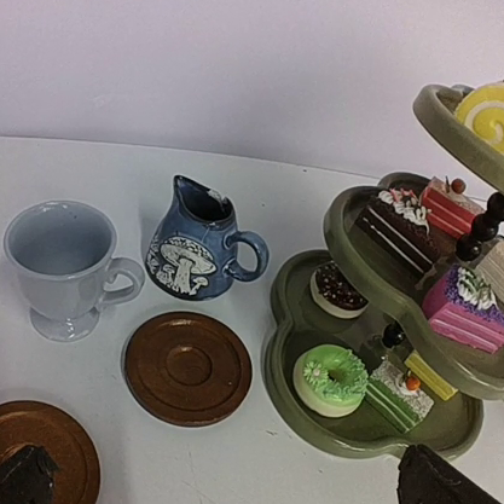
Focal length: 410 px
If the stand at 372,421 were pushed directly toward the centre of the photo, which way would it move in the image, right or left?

left

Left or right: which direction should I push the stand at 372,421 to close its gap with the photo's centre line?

left

